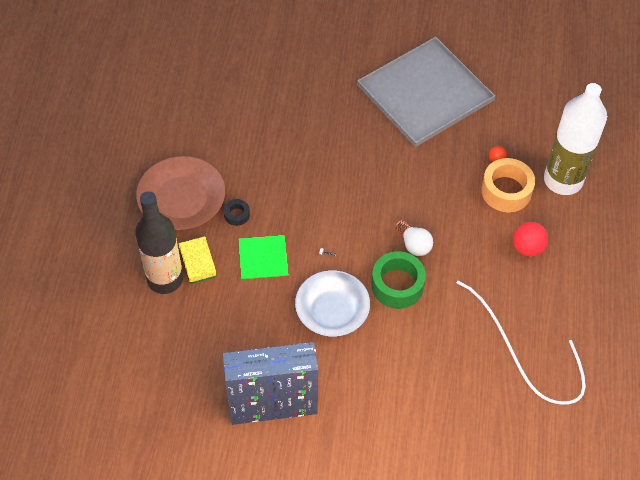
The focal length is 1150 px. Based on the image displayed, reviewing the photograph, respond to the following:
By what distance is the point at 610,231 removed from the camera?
246.1cm

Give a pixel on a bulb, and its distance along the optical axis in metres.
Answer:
[415,238], 2.381 metres

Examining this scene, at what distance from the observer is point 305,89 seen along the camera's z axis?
265.7 centimetres

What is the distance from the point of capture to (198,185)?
250.8 cm

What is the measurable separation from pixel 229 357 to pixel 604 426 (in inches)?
29.47

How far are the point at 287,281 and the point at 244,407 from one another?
33.4cm

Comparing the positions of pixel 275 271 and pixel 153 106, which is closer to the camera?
pixel 275 271

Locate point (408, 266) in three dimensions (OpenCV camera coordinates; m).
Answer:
(0.184, 0.055, 2.380)

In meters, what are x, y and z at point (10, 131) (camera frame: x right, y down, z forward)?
(-0.698, -0.245, 2.585)

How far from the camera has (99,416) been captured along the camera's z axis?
222.7 centimetres

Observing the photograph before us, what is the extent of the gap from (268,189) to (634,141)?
2.737 ft

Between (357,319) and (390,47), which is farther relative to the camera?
(390,47)

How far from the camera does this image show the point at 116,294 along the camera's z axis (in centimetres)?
236.9

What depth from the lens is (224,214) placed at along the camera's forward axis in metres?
2.452

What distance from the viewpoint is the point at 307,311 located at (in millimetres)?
2342

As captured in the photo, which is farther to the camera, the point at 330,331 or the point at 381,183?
the point at 381,183

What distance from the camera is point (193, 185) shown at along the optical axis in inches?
98.74

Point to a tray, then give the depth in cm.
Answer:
[425, 91], 265.3 cm

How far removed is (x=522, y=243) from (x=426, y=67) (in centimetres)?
54.4
